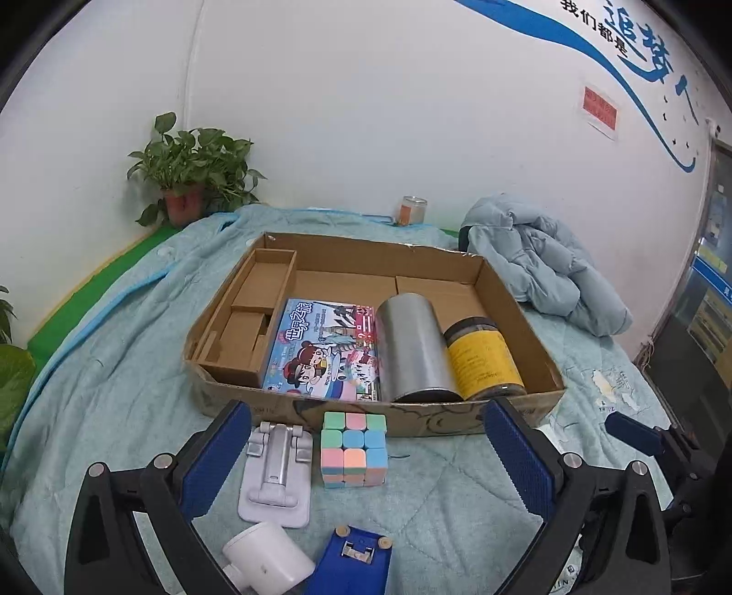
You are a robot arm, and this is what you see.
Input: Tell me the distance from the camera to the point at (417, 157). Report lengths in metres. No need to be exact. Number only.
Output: 0.85
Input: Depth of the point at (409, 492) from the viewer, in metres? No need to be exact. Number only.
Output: 0.24
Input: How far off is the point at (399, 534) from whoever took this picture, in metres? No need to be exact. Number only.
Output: 0.20
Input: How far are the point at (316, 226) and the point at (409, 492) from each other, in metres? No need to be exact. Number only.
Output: 0.73
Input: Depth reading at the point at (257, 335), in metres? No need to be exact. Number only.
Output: 0.35
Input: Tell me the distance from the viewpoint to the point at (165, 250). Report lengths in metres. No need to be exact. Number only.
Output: 0.51
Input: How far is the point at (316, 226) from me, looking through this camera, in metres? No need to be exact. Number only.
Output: 0.80
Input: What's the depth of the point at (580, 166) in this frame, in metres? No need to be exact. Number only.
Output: 0.82
